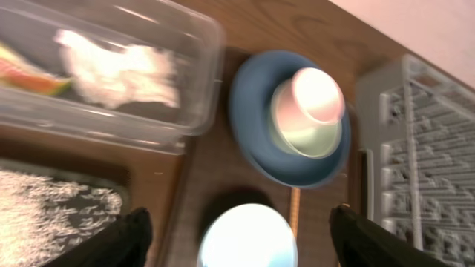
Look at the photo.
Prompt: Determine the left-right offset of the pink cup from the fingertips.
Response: Right 9.4 cm.

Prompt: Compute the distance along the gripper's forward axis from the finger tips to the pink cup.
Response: About 23.1 cm.

